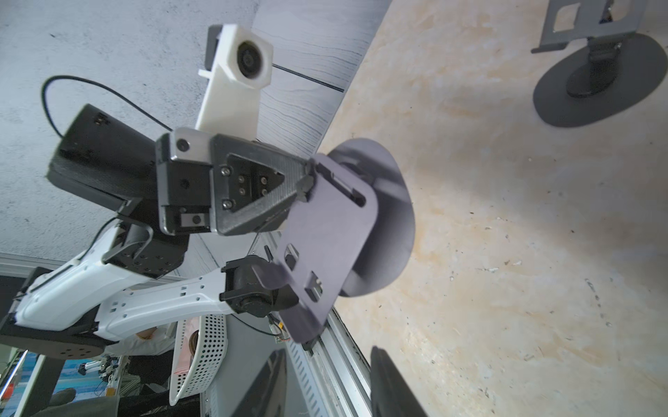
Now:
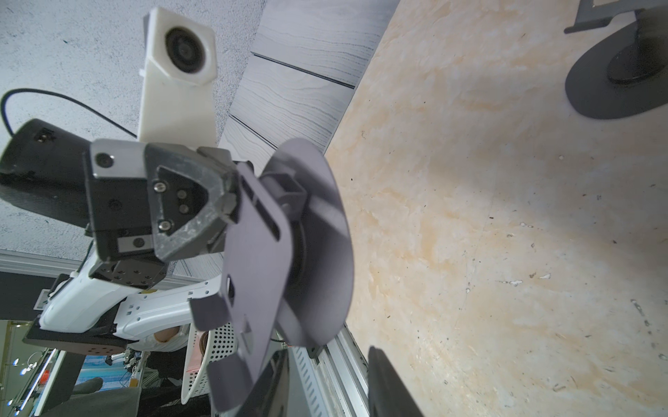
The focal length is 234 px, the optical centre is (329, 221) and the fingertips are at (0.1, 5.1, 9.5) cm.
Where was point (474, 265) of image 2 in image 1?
[457, 255]
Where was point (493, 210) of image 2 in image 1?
[473, 206]
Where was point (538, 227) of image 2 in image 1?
[511, 220]
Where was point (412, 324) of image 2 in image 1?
[401, 312]
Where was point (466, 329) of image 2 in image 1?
[450, 312]
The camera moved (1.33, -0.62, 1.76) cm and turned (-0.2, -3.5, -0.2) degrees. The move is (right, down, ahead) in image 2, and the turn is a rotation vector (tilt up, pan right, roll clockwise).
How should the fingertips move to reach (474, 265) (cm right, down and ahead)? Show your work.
In image 1: (457, 255)
Lens distortion: small
Without the rotation = (457, 255) rotated by (0.2, 3.5, 0.2) degrees = (476, 256)
Disparity in y = 256 − 265 = -9 px, too small to triangulate
Depth by eye ≈ 24.3 cm
Right of the camera ≈ 15.1 cm
Down from the camera ≈ 4.2 cm
Offset = (right, down, depth) − fingertips = (15.1, 4.2, 24.3) − (0.1, 5.1, 9.5) = (15.0, -0.9, 14.8) cm
If I closed now, would that point be between the fingertips? no
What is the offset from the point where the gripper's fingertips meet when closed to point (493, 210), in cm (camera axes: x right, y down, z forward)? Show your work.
In image 1: (473, 206)
Lens distortion: small
Without the rotation = (473, 206) rotated by (0.2, 3.5, 0.2) degrees = (494, 205)
Disparity in y = 205 − 210 = -5 px, too small to triangulate
Depth by eye ≈ 24.2 cm
Right of the camera = (x − centre x) × depth / focal length = (493 − 329) × 24.2 / 234 = 17.0 cm
Down from the camera = (y − centre y) × depth / focal length = (210 − 221) × 24.2 / 234 = -1.1 cm
Offset = (right, down, depth) − fingertips = (17.0, -1.1, 24.2) − (0.1, 5.1, 9.5) = (16.9, -6.2, 14.7) cm
If I closed now, would that point be between the fingertips? no
